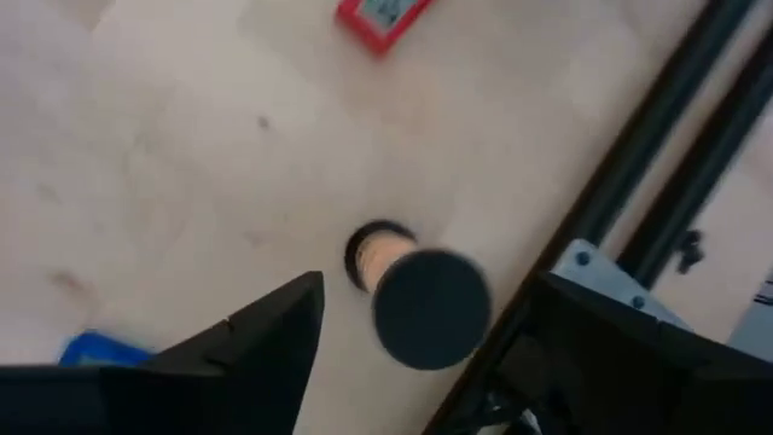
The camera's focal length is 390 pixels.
[request] The gripper tips — how far from the dark hourglass at (416, 296)? A rough figure will do.
[reply] 3 centimetres
